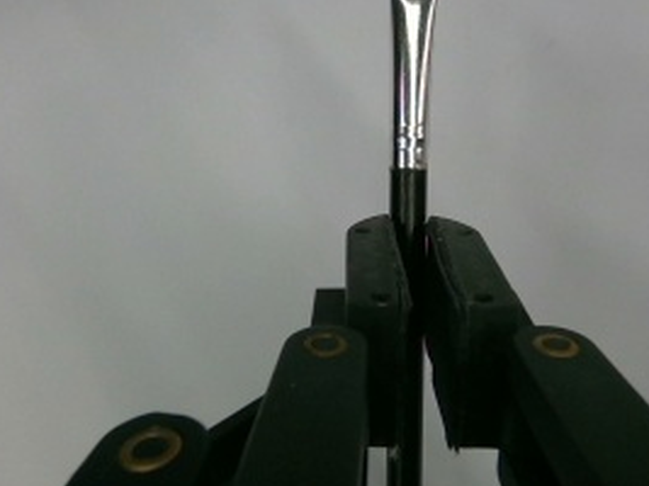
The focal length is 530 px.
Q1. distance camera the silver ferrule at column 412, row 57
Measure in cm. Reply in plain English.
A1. Estimated at 8.5 centimetres.

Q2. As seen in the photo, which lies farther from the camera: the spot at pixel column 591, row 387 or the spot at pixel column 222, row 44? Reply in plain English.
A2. the spot at pixel column 222, row 44

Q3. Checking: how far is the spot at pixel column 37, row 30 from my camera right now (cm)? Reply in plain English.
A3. Depth: 19.7 centimetres.

